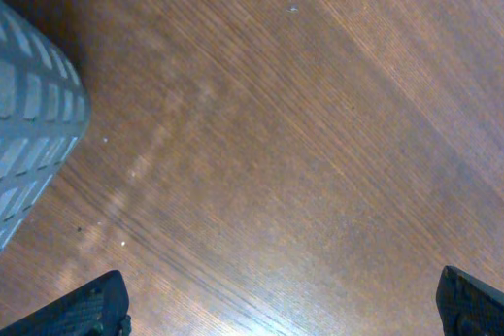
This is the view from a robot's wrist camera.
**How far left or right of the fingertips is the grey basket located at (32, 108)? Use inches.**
4.7 inches to the left

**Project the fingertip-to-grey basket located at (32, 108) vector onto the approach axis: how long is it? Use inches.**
Approx. 3.0 inches

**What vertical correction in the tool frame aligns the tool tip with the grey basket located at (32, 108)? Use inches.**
1.4 inches up

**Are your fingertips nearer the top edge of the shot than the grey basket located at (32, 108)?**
No

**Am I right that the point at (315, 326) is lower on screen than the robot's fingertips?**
Yes

